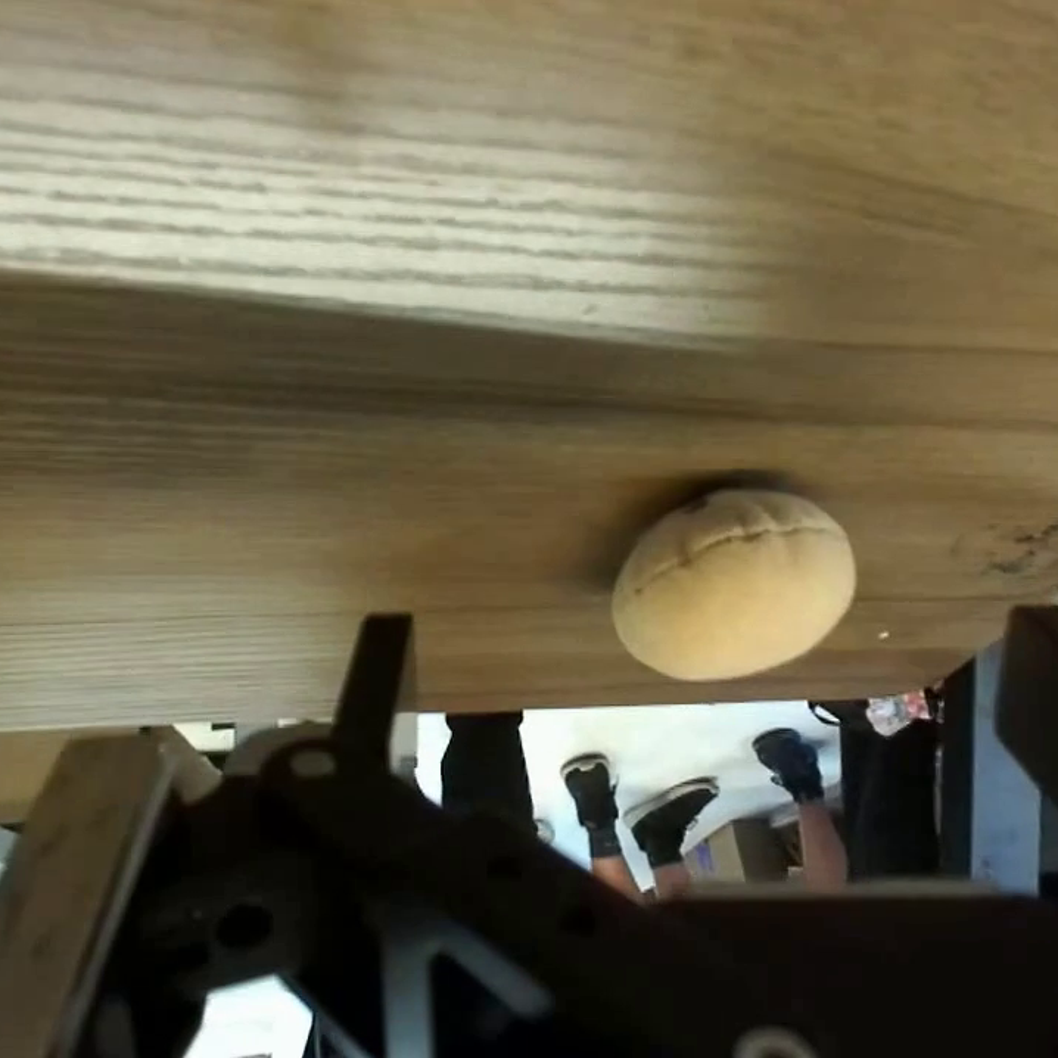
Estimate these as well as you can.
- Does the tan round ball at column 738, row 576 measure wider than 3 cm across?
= Yes.
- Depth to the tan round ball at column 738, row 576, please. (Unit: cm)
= 19.9
